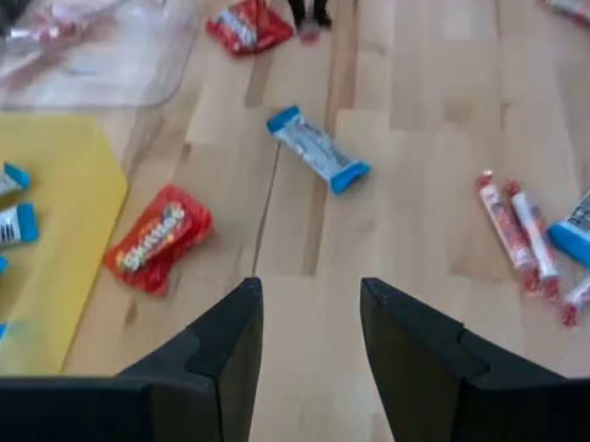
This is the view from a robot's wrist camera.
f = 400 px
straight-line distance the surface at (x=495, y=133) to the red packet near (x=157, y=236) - 27.2 cm
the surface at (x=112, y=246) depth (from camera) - 30.6 cm
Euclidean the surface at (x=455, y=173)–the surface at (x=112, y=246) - 27.0 cm
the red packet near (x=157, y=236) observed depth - 28.8 cm
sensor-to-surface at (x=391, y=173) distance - 31.1 cm
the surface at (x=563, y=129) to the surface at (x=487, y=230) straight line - 11.1 cm
